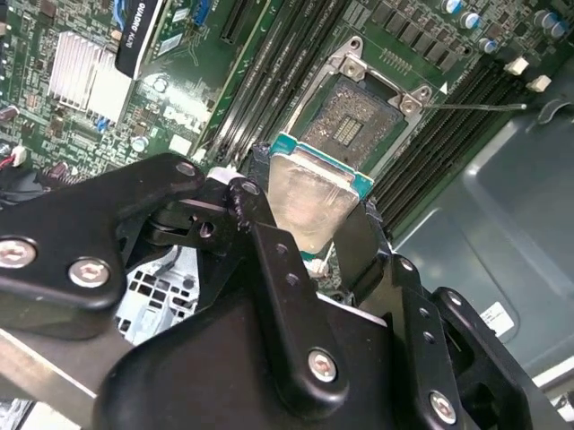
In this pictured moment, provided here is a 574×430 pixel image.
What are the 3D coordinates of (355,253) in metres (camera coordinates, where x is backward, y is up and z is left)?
(-0.137, -0.016, -0.027)

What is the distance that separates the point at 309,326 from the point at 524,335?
15.7 centimetres

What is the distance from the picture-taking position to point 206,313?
0.07 metres

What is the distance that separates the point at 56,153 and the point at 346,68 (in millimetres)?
209

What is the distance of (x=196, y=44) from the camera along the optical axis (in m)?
0.21

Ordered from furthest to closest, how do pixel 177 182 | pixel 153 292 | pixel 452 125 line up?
pixel 153 292 > pixel 452 125 > pixel 177 182

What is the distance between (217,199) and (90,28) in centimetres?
17.3

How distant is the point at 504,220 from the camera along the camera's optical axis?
21.2cm

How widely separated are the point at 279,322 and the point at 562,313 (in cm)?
16.1

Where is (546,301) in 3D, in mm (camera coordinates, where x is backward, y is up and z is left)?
(-170, -43, -127)

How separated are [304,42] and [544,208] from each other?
166 mm

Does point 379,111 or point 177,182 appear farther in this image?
point 379,111

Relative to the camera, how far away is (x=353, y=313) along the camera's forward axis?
0.09 metres

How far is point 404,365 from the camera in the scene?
7.5cm

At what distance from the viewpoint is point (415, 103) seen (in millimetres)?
228

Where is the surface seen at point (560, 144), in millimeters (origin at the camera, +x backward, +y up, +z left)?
(-204, 40, -159)

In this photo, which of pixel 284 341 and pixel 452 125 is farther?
pixel 452 125

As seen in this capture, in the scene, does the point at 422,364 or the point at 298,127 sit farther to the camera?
the point at 298,127

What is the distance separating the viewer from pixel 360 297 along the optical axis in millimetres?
121

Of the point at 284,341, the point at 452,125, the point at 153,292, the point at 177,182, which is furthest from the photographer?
the point at 153,292

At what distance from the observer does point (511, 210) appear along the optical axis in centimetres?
21.2

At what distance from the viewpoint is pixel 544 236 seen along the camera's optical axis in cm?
18.7

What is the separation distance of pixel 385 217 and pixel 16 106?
0.892ft
